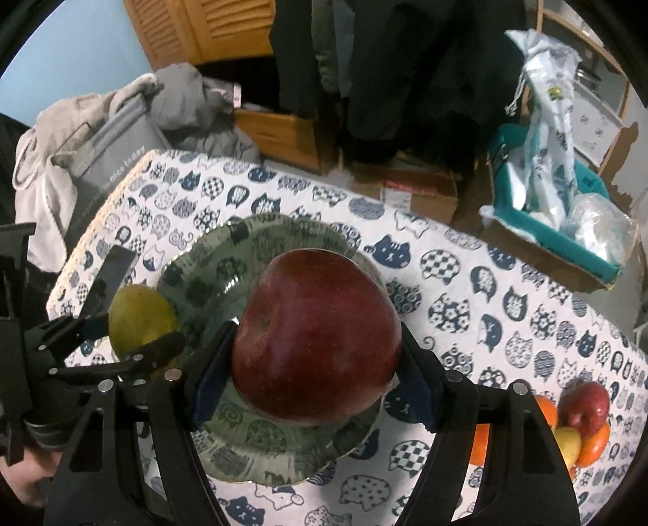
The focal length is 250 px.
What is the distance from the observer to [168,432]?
0.047 m

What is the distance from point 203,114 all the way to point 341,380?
30.01 inches

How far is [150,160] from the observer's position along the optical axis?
38.3 cm

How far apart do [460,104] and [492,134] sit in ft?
0.291

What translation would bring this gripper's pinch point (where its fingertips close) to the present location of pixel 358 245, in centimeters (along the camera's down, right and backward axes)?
(-5.3, 4.6, -12.9)

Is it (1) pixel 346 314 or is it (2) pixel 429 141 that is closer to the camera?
(1) pixel 346 314

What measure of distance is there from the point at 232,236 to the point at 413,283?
0.684 ft

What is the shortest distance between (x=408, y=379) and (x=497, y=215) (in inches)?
14.23

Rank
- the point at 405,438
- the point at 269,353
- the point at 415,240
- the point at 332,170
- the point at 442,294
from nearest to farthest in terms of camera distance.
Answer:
the point at 269,353 < the point at 405,438 < the point at 442,294 < the point at 415,240 < the point at 332,170

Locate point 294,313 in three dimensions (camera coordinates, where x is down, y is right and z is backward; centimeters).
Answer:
(1.7, -0.6, -7.8)

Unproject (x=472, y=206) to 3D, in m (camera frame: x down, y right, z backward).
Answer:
(-0.115, 0.329, -0.432)

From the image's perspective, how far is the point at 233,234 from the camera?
0.941 ft

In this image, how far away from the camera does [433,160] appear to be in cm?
61.3

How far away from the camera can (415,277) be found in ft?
0.746

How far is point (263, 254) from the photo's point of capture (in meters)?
0.276

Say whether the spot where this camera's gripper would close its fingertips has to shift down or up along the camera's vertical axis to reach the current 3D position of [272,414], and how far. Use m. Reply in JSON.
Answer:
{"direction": "down", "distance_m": 0.021}

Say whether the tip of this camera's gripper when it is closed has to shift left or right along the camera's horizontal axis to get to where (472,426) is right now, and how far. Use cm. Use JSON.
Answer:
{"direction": "right", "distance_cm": 4.4}

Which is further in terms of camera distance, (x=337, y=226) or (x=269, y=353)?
(x=337, y=226)

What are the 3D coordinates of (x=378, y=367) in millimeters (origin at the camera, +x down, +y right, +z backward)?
(38, 23, -81)

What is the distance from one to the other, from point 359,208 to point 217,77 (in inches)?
32.37

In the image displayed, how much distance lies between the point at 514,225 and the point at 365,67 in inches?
13.37

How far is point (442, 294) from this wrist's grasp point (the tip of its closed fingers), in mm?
143

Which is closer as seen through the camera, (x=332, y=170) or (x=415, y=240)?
(x=415, y=240)

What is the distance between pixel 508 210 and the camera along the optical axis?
286 mm

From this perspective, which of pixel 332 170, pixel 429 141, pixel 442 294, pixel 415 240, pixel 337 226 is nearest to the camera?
pixel 442 294

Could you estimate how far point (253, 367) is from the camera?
79mm

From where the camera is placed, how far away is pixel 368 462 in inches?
5.91
